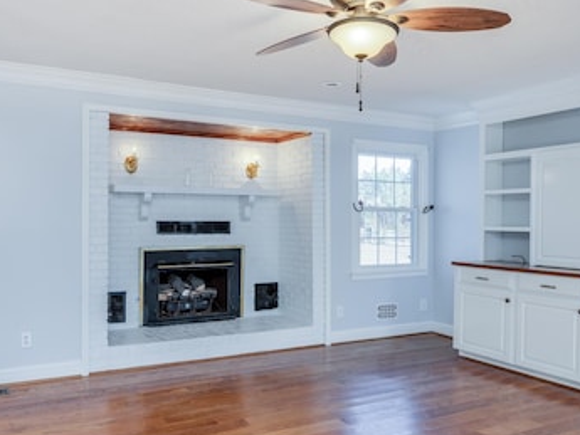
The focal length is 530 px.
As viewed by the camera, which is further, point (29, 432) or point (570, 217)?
point (570, 217)

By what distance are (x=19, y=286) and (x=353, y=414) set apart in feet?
8.46

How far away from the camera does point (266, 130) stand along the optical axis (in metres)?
5.28

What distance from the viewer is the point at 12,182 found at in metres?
3.83

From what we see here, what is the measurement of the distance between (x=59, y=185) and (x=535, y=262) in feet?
13.1

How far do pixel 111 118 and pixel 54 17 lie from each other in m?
1.73

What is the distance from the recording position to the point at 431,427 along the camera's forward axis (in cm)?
327

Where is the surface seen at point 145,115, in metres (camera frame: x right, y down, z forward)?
(-1.22, -0.86, 4.39)

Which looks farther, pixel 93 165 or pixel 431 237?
pixel 431 237

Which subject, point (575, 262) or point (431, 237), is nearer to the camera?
point (575, 262)

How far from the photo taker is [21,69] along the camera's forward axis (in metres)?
3.80

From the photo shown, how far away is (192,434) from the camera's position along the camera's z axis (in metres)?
3.06

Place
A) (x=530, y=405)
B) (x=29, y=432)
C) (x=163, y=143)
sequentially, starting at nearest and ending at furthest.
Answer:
1. (x=29, y=432)
2. (x=530, y=405)
3. (x=163, y=143)

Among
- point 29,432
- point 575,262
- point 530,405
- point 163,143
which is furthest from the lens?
point 163,143

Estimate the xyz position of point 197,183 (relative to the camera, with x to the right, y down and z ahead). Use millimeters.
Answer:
(-985, -352, 5527)

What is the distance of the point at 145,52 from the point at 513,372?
3838 millimetres

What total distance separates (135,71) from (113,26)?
3.16 ft

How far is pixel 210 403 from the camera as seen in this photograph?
3.58 meters

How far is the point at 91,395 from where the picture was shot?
3656 mm

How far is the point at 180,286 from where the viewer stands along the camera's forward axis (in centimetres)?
538

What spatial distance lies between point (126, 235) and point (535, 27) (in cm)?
379

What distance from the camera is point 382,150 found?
572 centimetres

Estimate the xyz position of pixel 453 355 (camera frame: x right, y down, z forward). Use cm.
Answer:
(149, 128, 506)
